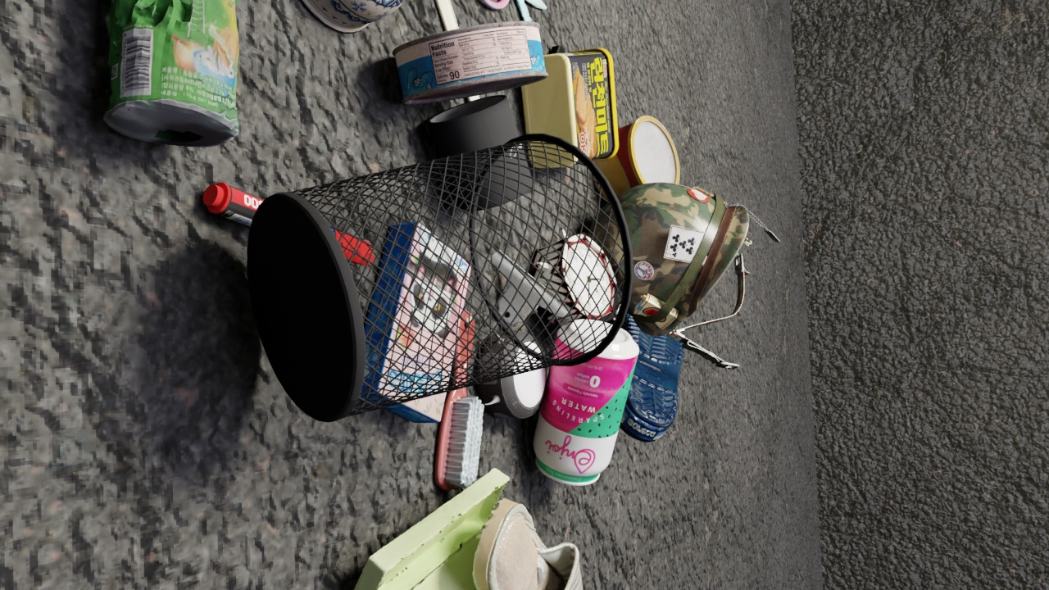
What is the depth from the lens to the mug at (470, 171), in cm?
72.5
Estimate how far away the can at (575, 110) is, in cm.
87.9
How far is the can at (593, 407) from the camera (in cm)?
81.4
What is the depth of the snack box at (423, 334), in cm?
64.5
